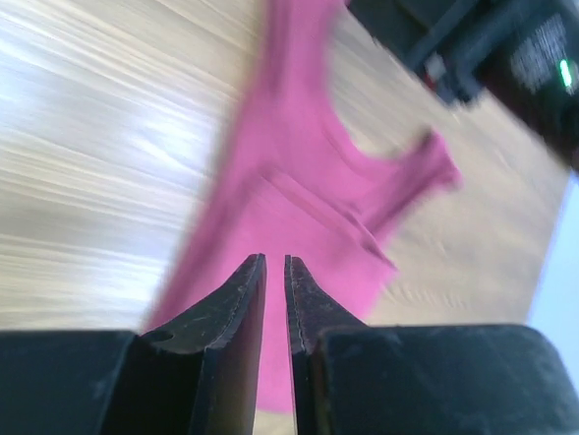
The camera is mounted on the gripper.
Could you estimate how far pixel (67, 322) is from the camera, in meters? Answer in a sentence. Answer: The depth of pixel (67, 322) is 0.239 meters.
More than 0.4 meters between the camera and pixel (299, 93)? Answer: no
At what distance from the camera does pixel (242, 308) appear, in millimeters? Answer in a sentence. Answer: The estimated depth of pixel (242, 308) from the camera is 92 millimeters.
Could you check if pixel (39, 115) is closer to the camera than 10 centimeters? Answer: no
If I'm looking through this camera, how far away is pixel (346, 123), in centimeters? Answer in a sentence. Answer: Measured from the camera, pixel (346, 123) is 34.7 centimeters away.
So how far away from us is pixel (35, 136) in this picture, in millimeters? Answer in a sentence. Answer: The distance from the camera to pixel (35, 136) is 212 millimeters.
